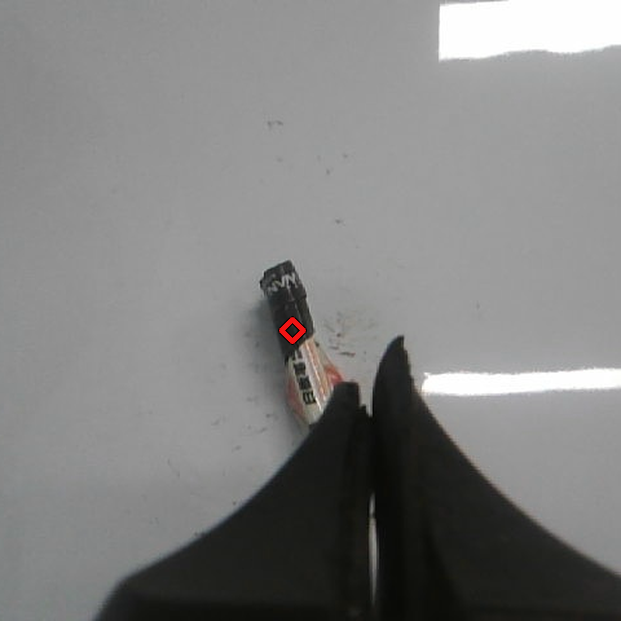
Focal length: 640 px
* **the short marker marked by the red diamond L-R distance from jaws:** Left 0.039 m.
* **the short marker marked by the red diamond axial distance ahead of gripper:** 0.190 m.
